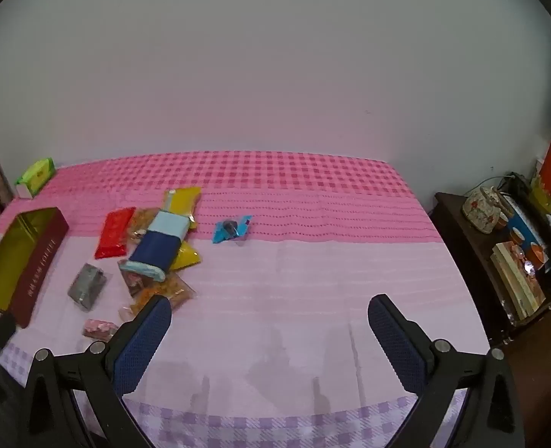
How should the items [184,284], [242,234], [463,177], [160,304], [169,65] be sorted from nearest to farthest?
[160,304]
[184,284]
[242,234]
[169,65]
[463,177]

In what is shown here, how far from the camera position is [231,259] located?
1.045 feet

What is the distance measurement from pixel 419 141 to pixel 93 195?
2.742 ft

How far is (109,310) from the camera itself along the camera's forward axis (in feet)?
0.776

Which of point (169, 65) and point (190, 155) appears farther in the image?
point (190, 155)

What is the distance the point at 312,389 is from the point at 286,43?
0.581 meters

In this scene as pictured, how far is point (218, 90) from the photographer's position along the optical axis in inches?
17.73

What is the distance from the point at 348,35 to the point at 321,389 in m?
0.613

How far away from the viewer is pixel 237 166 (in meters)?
0.498

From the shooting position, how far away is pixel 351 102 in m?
0.478

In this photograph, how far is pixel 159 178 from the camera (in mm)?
456

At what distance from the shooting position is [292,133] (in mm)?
531

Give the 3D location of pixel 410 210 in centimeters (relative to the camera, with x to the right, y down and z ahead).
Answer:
(28.3, -2.9, 43.1)

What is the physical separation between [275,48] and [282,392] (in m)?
0.576

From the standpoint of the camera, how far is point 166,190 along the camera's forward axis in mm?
405

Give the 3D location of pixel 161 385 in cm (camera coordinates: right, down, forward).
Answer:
(-12.0, 17.2, 18.4)

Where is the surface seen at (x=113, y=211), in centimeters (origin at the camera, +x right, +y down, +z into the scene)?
(-31.3, -2.6, 37.4)

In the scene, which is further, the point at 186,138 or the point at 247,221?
the point at 186,138

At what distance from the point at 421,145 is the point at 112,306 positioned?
2.534 ft

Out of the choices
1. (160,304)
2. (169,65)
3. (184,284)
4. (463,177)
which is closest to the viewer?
(160,304)

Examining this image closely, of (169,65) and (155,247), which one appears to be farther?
(169,65)

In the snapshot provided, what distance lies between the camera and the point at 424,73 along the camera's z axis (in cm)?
40.5

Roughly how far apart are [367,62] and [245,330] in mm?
566
